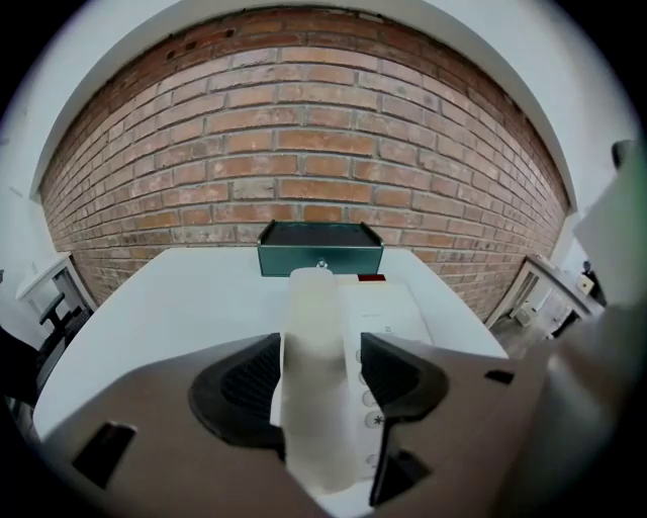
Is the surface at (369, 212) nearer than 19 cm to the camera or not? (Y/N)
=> N.
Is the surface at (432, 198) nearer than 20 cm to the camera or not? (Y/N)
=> N.
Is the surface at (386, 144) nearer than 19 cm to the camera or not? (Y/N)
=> N.
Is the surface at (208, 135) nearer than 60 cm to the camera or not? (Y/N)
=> Y.
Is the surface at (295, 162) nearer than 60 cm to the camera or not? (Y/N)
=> Y.
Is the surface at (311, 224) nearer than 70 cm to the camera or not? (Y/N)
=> Y.
